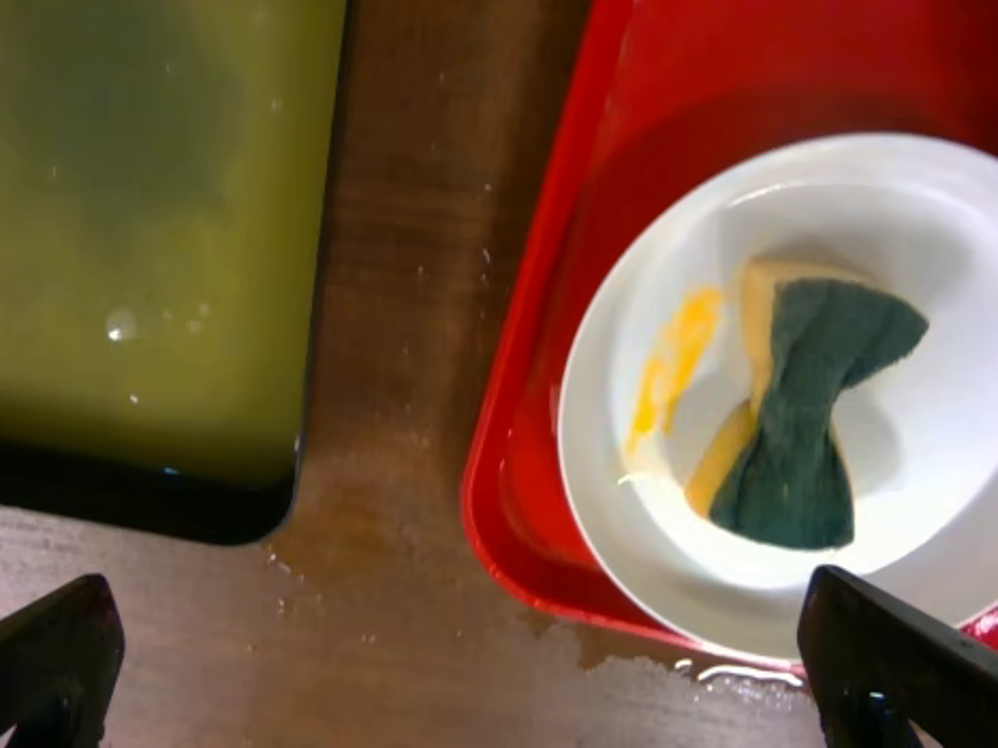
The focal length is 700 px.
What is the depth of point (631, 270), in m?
0.235
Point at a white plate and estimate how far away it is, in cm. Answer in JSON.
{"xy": [984, 426], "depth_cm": 25.1}
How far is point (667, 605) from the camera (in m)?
0.263
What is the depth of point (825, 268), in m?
0.240
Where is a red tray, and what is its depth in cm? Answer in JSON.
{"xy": [731, 65], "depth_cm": 22.9}
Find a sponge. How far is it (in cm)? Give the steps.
Pixel: (832, 330)
Endpoints: (799, 547), (840, 272)
Span in the image = √((840 − 799)² + (547 − 272)²) = 278 px
Real span ≈ 9.1 cm
Depth = focal length × real span / span in the image = 700 × 9.1 / 278 = 22.9 cm
